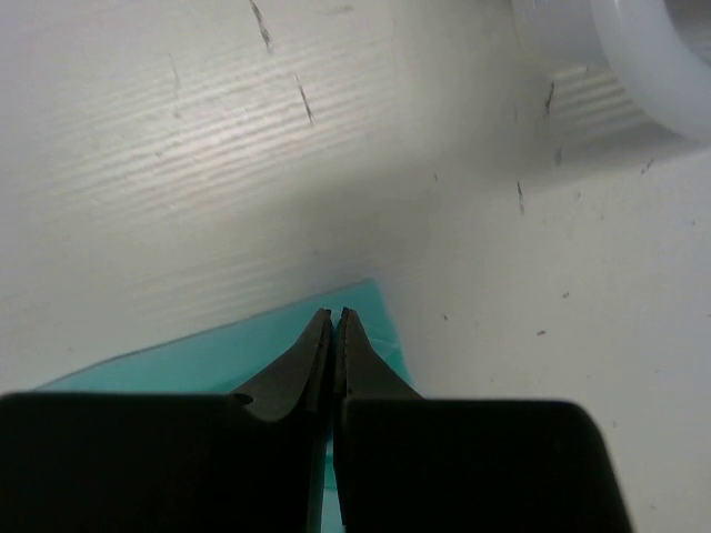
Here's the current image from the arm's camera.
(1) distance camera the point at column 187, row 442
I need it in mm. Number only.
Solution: 32
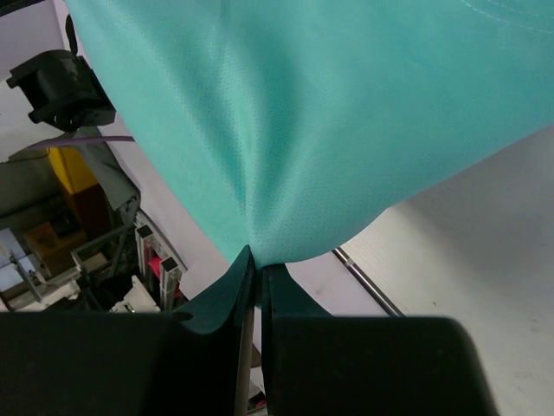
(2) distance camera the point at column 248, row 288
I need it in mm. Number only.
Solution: 93
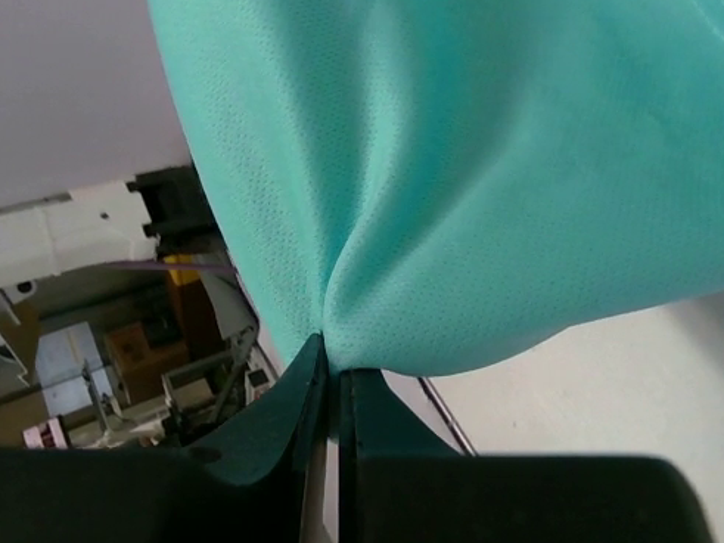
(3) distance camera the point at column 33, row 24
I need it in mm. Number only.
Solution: 677
